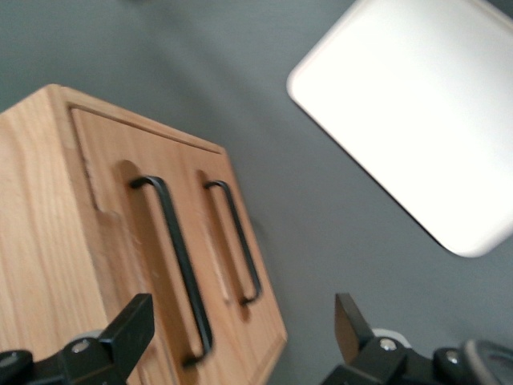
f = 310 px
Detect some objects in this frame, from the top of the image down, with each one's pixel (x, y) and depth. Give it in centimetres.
1. white rectangular tray: [419, 93]; 44.1 cm
2. wooden cabinet: [104, 204]; 23.5 cm

